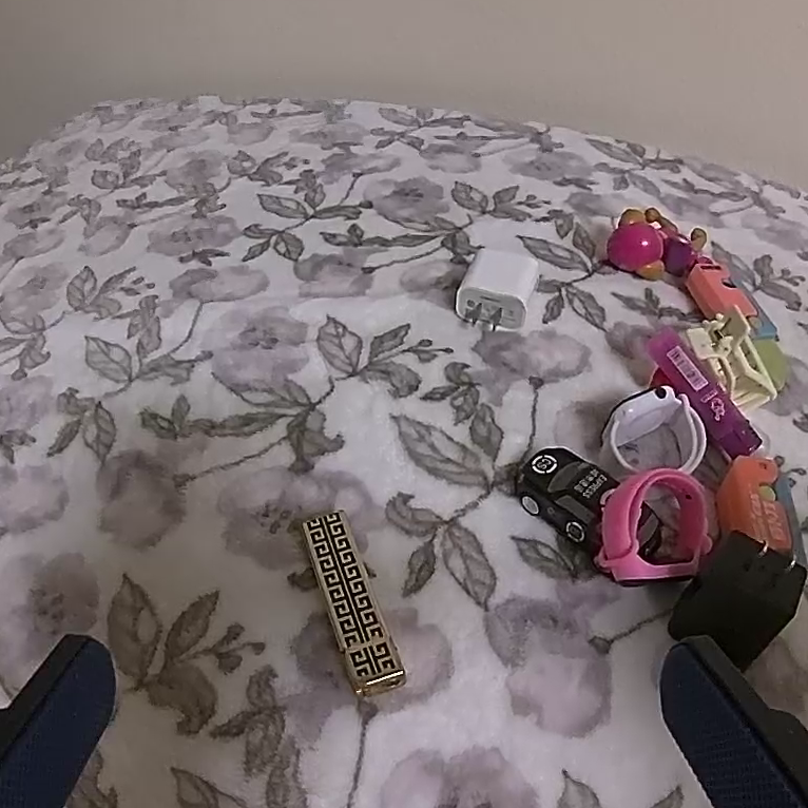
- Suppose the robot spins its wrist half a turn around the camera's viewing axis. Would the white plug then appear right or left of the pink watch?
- Right.
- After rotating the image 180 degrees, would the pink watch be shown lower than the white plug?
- No.
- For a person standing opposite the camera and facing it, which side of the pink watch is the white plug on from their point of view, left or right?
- Right.
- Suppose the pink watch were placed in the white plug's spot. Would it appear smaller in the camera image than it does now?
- Yes.
